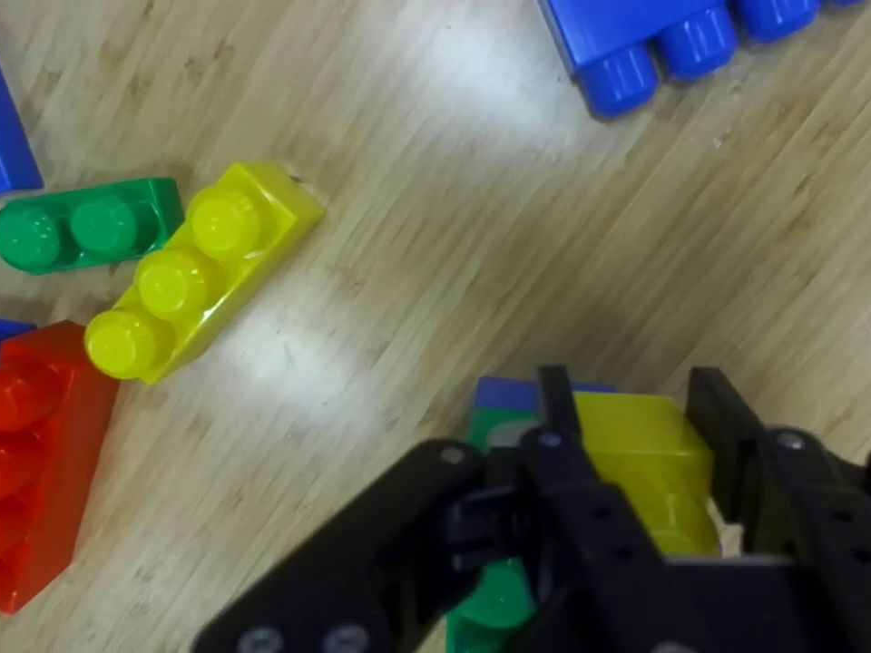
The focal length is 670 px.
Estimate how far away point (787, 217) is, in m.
0.282
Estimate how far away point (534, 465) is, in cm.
11.8
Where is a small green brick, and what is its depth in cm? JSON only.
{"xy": [99, 225], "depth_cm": 25.3}
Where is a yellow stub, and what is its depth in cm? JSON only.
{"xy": [251, 214], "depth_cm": 23.5}
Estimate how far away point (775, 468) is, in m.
0.117
